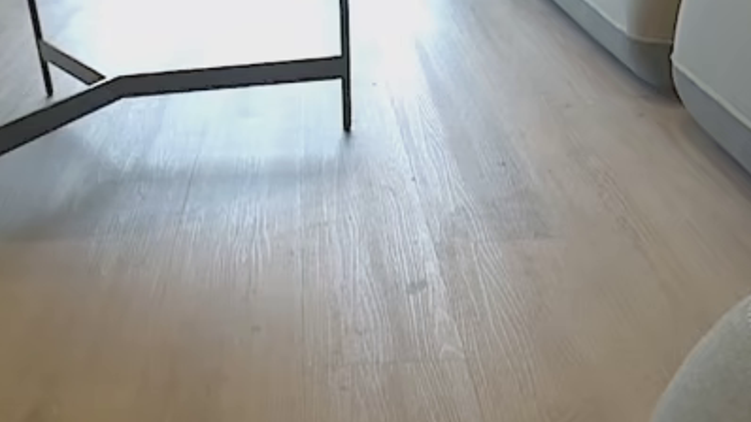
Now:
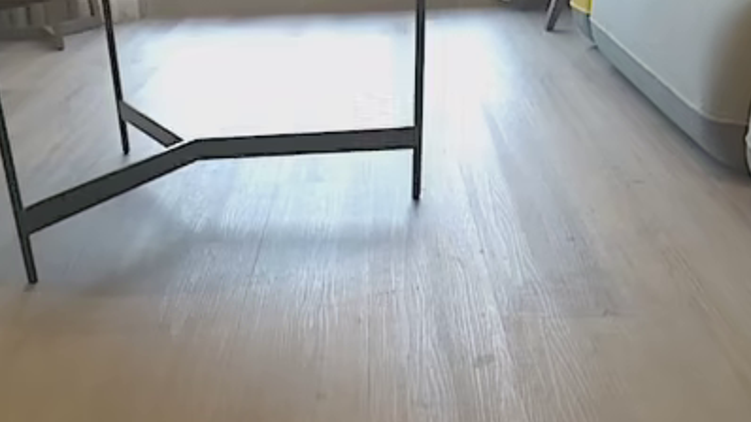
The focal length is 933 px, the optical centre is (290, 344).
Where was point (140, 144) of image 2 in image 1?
[63, 83]
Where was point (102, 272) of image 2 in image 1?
[29, 215]
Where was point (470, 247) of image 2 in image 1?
[402, 176]
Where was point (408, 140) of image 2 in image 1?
[337, 70]
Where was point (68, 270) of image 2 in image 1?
out of view
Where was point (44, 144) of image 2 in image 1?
out of view
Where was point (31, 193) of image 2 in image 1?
out of view
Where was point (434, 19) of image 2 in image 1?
out of view
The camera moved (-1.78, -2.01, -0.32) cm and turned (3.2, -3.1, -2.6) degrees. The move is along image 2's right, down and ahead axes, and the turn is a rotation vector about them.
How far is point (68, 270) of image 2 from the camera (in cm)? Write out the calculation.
Match in image 1: out of view, so can't triangulate
Depth ~ 145.0 cm
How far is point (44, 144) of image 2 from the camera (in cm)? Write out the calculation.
Match in image 1: out of view, so can't triangulate
Depth ~ 202.7 cm
